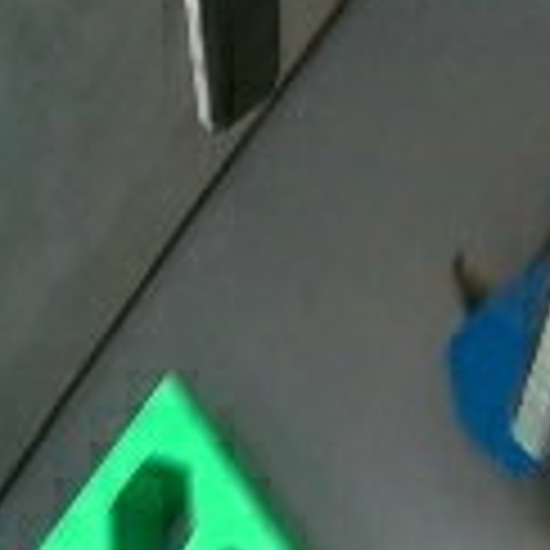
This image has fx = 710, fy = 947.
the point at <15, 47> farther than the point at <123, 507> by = 8.5 cm
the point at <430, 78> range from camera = 45.5 cm
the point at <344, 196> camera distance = 45.0 cm
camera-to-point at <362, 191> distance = 44.4 cm
